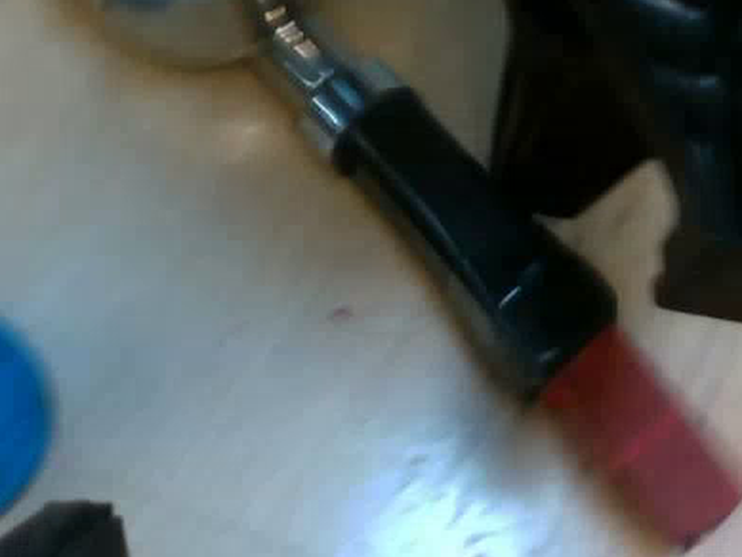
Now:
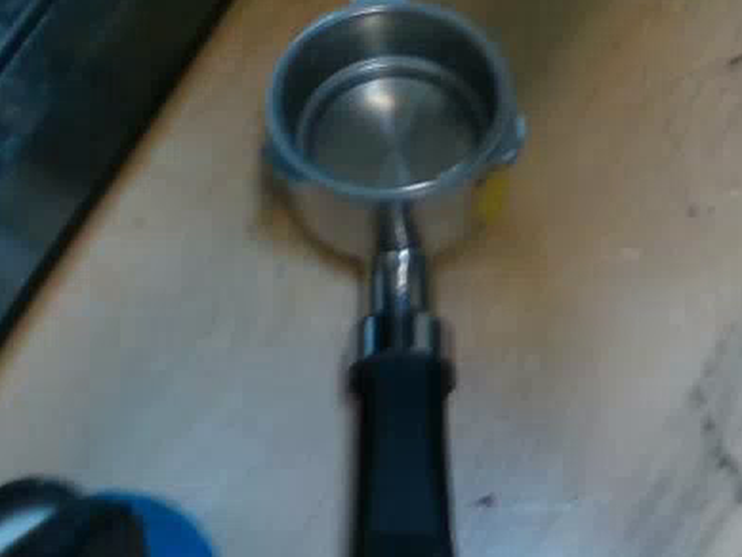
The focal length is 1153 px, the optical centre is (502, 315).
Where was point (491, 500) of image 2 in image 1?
[346, 311]
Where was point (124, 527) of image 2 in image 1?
on the gripper
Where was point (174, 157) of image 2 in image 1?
out of view
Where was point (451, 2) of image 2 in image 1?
out of view
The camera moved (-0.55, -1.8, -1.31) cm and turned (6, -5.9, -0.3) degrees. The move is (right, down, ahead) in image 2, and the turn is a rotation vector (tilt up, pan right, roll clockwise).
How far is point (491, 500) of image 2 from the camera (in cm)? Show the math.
Match in image 1: (346, 311)
Lens distortion: small
Without the rotation = (346, 311) rotated by (-6, 5.9, 0.3) degrees = (465, 431)
Parallax in y = 431 - 500 = -69 px
Pixels from centre = 431 - 315 = 116 px
Depth = (focal length * move down - pixels from centre * move ahead) / parallax = (1153 * (-1.8) - 116 * (-1.31)) / (-69) = (-2075.4 - (-151.96)) / (-69) = -1923.44 / (-69) = 27.9 cm
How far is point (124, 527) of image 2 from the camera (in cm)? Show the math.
Match in image 1: it moves with the camera, so can't triangulate
Depth: about 11.0 cm
